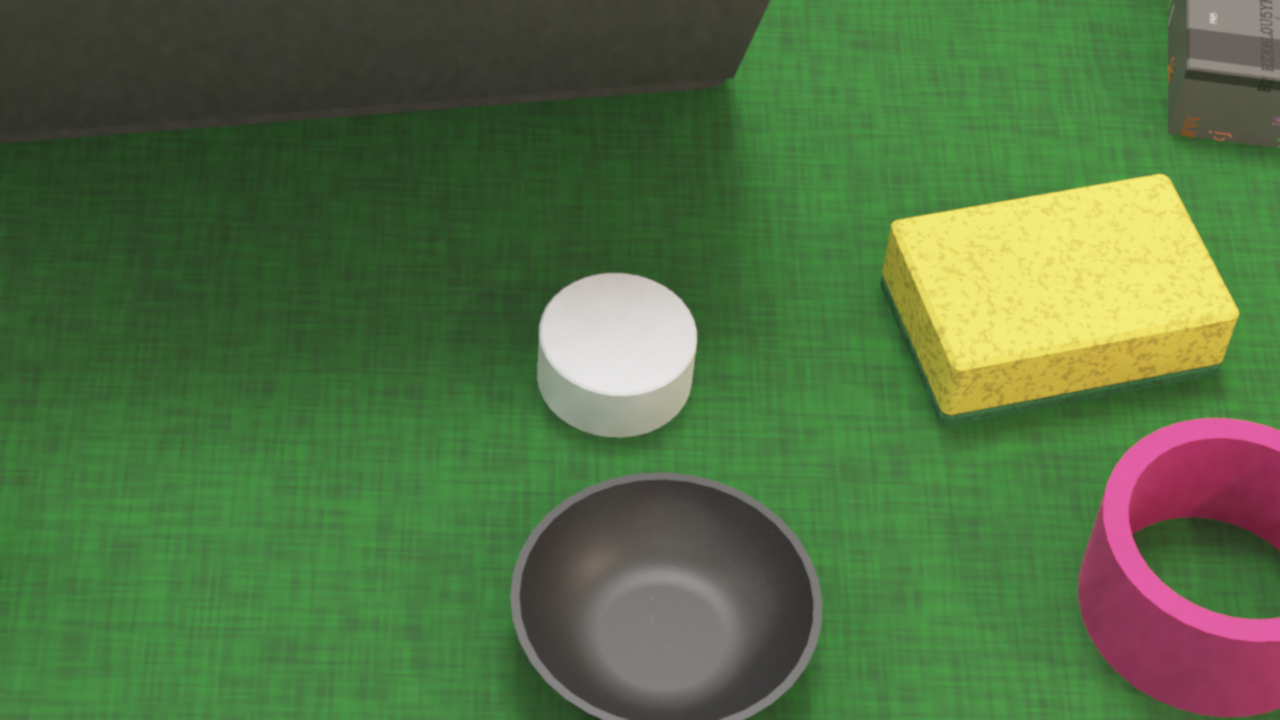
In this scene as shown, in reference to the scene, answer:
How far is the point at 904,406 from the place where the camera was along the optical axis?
1.061 meters

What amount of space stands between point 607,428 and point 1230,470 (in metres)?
0.224

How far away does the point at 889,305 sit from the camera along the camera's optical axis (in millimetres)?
1089

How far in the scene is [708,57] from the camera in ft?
3.683

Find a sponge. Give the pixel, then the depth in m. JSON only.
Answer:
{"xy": [1056, 299], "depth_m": 1.050}

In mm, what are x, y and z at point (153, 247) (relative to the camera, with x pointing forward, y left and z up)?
(1087, 185, 43)

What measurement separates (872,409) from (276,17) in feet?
0.857

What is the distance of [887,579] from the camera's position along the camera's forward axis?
1012 mm

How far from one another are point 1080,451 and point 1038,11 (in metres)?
0.230

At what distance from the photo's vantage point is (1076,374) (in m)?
1.052

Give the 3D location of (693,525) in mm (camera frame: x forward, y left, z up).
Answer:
(1004, -19, -58)

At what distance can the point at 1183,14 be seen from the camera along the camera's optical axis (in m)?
1.156

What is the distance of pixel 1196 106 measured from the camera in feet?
3.747

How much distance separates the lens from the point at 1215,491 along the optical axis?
40.34 inches

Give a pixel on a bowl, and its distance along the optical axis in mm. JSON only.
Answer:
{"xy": [666, 600], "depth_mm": 996}

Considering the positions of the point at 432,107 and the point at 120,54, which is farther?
the point at 432,107

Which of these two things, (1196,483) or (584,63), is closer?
(1196,483)

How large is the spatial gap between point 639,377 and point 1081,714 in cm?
19.7

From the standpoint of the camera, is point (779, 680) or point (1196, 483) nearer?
point (779, 680)
